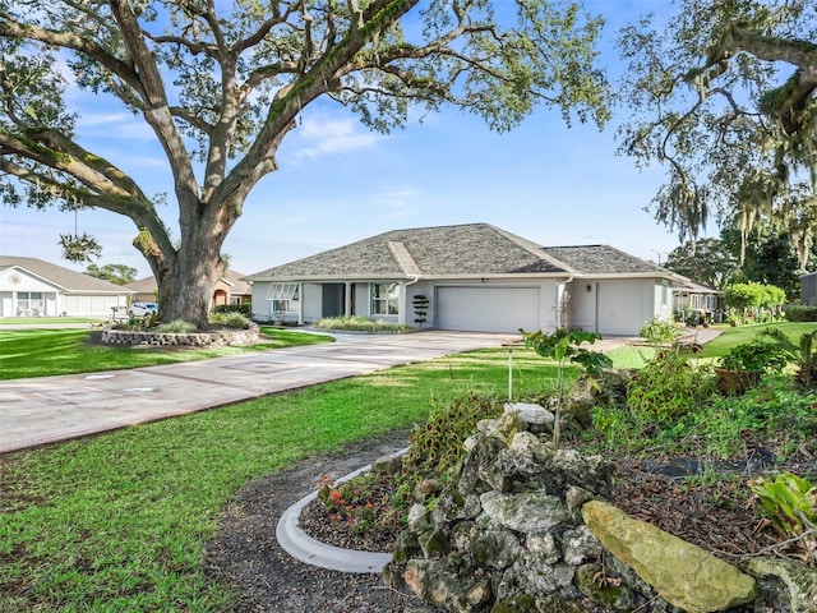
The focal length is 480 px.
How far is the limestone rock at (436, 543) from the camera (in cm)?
277.5
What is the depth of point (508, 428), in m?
3.50
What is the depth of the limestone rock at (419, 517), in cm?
307.2
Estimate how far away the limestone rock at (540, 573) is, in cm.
231.5
